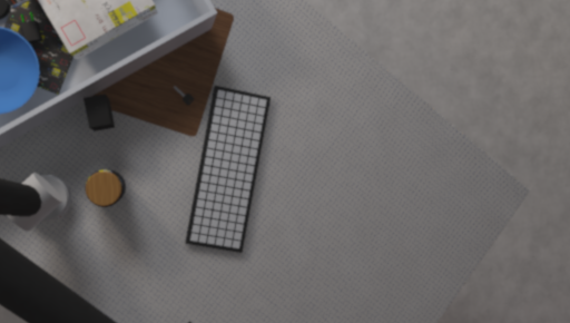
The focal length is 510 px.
Need depth of the box @ 99,113 from the camera. [cm] Leave out the unit.
99.8
Please compute the straight-line distance between the box @ 99,113 and the point at 189,274. [cm] Leave out the unit.
40.7
How far away does the point at 444,275 sit from the point where this was shot? [cm] Leave out the unit.
127.5
Camera distance of the point at 277,219? [cm] Leave out the unit.
117.7
Distance from camera: which is greater, the point at 258,13 or the point at 28,198?
point at 258,13
At what distance from the camera does the point at 0,228 appear? [cm] Leave out the unit.
102.9
